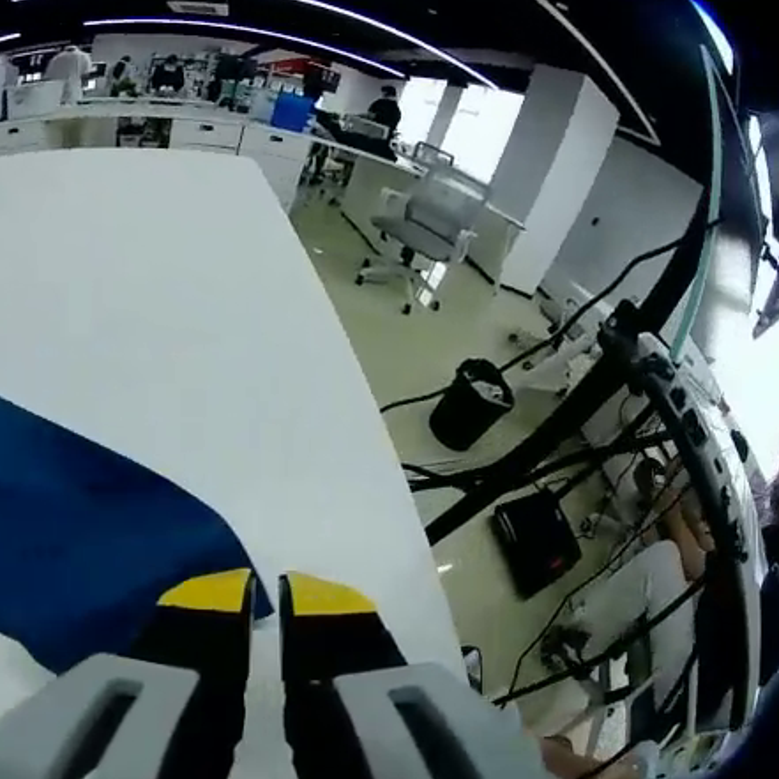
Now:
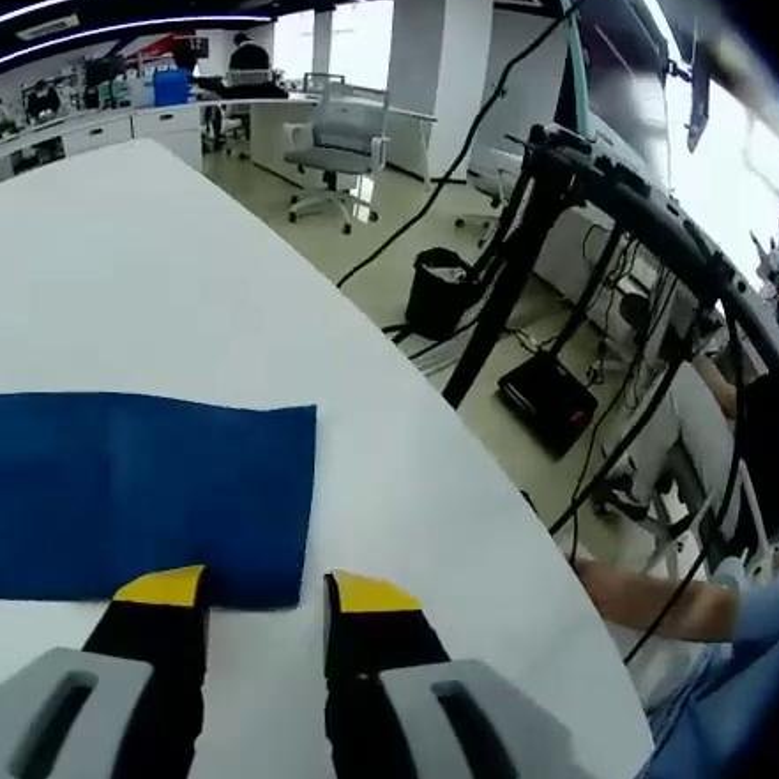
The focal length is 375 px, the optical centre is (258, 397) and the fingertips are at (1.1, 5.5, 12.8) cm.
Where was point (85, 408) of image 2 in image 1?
[90, 464]
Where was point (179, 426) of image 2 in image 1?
[157, 504]
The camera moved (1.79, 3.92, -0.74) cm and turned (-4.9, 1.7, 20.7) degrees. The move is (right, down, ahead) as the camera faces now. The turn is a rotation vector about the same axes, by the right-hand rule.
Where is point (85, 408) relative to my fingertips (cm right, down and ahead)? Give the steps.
Same point in image 1: (90, 464)
Lens distortion: too large to triangulate
Depth by eye ≈ 17.5 cm
Right of the camera ≈ -8.8 cm
Down from the camera ≈ 0.6 cm
Offset = (right, down, depth) - fingertips = (-8.8, 0.6, 17.5) - (1.1, 5.5, 12.8) = (-9.9, -4.9, 4.7) cm
Would the fingertips close on that exact spot? no
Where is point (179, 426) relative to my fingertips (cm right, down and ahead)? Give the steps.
Same point in image 1: (157, 504)
Lens distortion: too large to triangulate
Depth by eye ≈ 16.9 cm
Right of the camera ≈ -3.7 cm
Down from the camera ≈ 1.4 cm
Offset = (right, down, depth) - fingertips = (-3.7, 1.4, 16.9) - (1.1, 5.5, 12.8) = (-4.8, -4.1, 4.1) cm
Would the fingertips close on that exact spot? no
